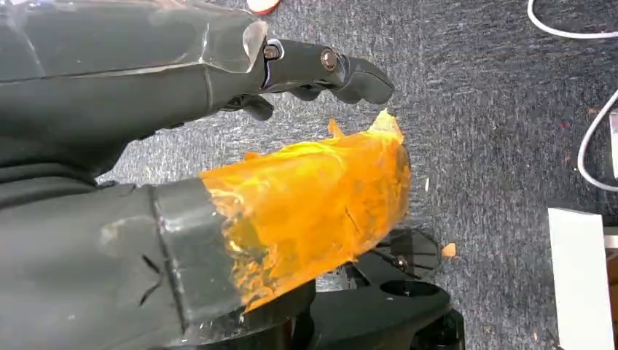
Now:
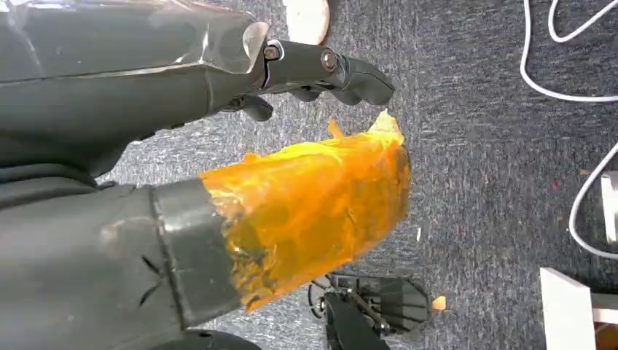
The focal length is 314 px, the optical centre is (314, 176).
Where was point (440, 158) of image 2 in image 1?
[447, 107]
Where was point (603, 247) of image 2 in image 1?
[610, 182]
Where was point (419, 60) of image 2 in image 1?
[422, 9]
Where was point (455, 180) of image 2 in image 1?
[462, 128]
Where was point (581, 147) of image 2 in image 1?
[590, 86]
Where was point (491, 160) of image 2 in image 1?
[498, 106]
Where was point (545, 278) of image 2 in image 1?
[552, 218]
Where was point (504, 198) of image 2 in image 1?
[512, 143]
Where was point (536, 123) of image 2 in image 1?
[544, 65]
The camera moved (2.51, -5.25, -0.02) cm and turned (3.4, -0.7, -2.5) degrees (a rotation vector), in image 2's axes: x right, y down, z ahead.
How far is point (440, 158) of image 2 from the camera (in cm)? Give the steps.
Match in image 1: (447, 107)
Lens distortion: small
Corrected for the turn = (447, 107) rotated by (-3.4, 0.7, 2.5) degrees = (453, 132)
Parallax in y = 132 - 158 = -26 px
Pixels from centre = 132 - 176 = -44 px
Depth = (focal length · move down - pixels from centre · move ahead) / parallax = (314 · (-5.25) - (-44) · (-0.02)) / (-26) = (-1648.5 - 0.88) / (-26) = -1649.38 / (-26) = 63.4 cm
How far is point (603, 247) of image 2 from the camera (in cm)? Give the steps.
Match in image 1: (610, 182)
Lens distortion: small
Corrected for the turn = (610, 182) rotated by (-3.4, 0.7, 2.5) degrees = (618, 214)
Parallax in y = 214 - 247 = -33 px
Pixels from centre = 214 - 176 = 38 px
Depth = (focal length · move down - pixels from centre · move ahead) / parallax = (314 · (-5.25) - 38 · (-0.02)) / (-33) = (-1648.5 - (-0.76)) / (-33) = -1647.74 / (-33) = 49.9 cm
